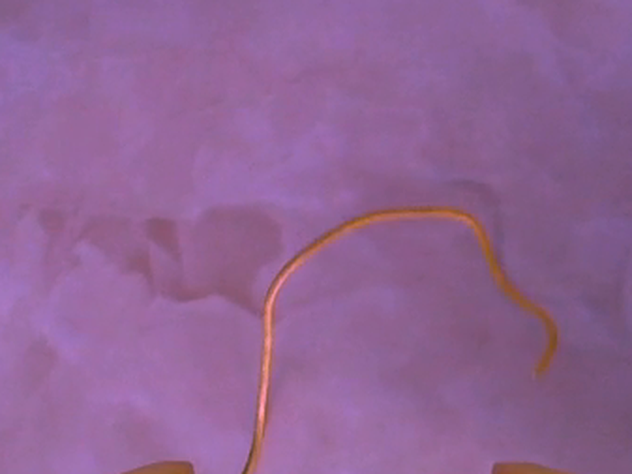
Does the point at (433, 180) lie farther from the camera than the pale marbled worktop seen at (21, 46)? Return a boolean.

false

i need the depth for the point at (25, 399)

The distance between the lens and the point at (25, 399) is 20.2 centimeters.

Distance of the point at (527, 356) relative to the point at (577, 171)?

The real-world distance between the point at (577, 171) and the point at (527, 356) is approximately 4.2 centimeters.

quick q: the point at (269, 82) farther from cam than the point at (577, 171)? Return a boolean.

true

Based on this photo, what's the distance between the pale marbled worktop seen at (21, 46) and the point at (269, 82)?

The distance of the pale marbled worktop seen at (21, 46) from the point at (269, 82) is about 8.6 centimeters.

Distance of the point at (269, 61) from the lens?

The distance between the lens and the point at (269, 61) is 19.3 centimeters.

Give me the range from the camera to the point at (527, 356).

The z-distance from the camera to the point at (527, 356) is 15.7 centimeters.

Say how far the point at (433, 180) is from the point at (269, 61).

Measured in 3D, the distance from the point at (433, 180) to the point at (269, 61) is 5.6 centimeters.

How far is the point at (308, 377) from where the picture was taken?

Looking through the camera, the point at (308, 377) is about 17.4 centimeters away.

